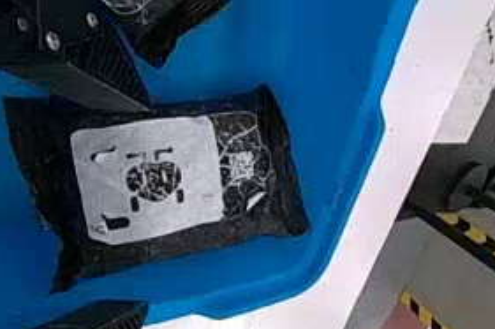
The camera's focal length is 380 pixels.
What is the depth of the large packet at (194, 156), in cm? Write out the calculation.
Physical span: about 12.7 cm
Edge pixels: (34, 194), (288, 135)
Span in pixels = sqrt((288 - 34)^2 + (194 - 135)^2) = 261 px
Distance = focal length * physical span / span in pixels = 380 * 12.7 / 261 = 18.5 cm
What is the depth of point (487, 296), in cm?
214.5
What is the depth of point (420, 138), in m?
0.36
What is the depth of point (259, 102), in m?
0.21
